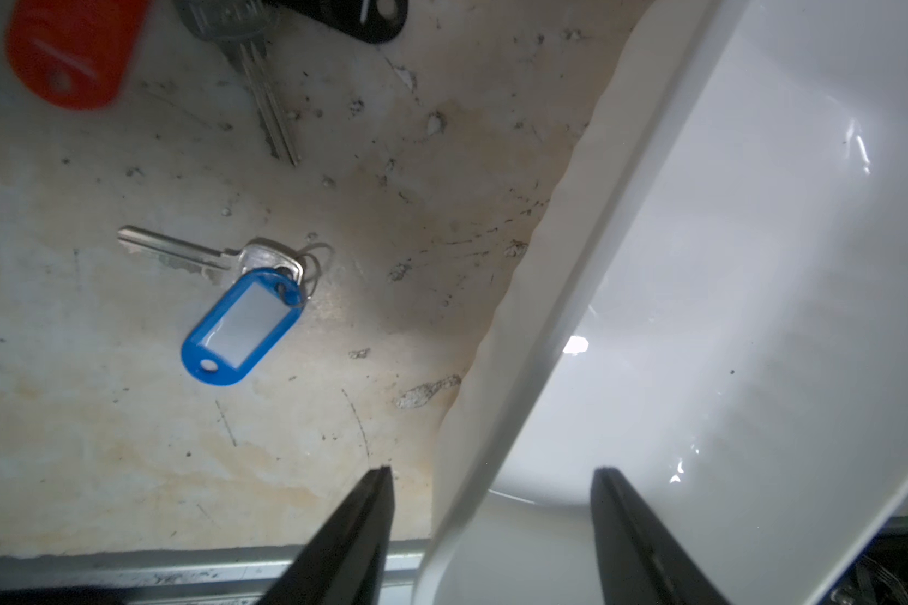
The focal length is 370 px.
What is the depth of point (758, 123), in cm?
14.7
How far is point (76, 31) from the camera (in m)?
0.097
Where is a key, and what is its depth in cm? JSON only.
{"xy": [219, 265], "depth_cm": 12.2}
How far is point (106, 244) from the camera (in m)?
0.113
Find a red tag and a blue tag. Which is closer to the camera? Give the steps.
Red tag: pixel (81, 6), depth ≈ 9.6 cm
Blue tag: pixel (256, 313), depth ≈ 12.7 cm
Comparison: 9.6 < 12.7
Closer: red tag
